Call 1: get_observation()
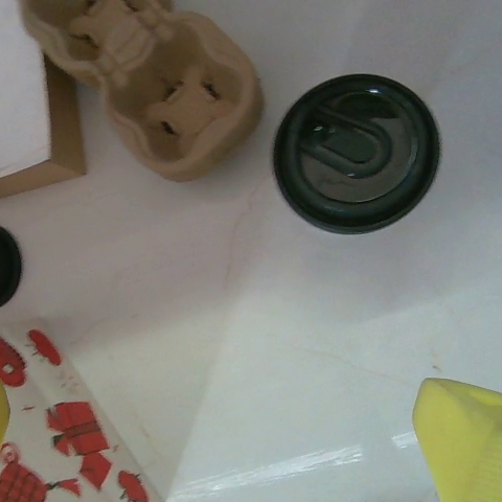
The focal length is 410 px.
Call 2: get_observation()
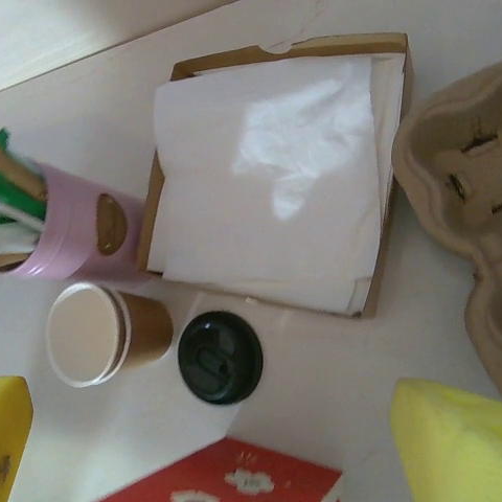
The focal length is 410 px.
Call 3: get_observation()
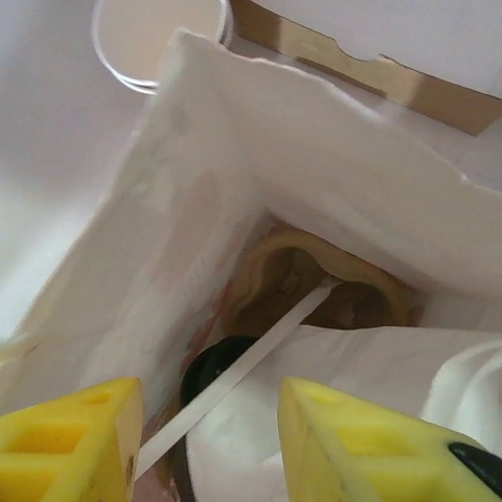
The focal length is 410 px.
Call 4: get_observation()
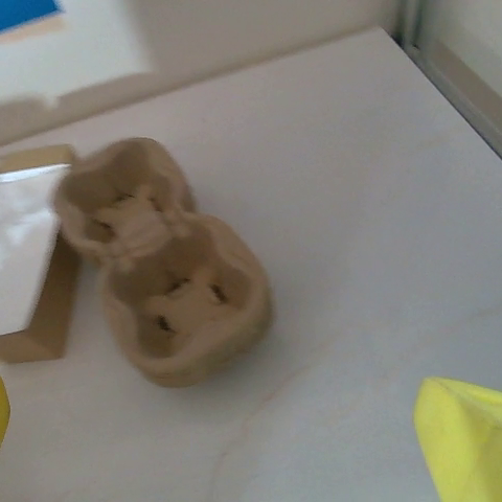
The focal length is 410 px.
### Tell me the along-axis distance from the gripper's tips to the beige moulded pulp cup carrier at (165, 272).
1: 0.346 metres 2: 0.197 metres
2: 0.197 metres

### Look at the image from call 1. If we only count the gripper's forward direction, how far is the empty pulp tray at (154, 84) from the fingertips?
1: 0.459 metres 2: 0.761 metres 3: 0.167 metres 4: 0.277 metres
4: 0.277 metres

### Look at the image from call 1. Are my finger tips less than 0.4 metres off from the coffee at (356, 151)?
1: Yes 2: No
1: Yes

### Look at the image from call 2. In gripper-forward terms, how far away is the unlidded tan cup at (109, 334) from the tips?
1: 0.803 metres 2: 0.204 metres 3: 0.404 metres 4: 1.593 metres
2: 0.204 metres

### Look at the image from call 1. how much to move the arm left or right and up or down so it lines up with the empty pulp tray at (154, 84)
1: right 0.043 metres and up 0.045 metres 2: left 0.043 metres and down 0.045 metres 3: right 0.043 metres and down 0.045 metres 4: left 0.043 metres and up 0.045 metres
4: left 0.043 metres and up 0.045 metres

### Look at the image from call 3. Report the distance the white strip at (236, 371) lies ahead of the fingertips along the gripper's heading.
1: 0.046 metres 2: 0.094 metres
2: 0.094 metres

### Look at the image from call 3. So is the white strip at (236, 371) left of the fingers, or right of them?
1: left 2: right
2: right

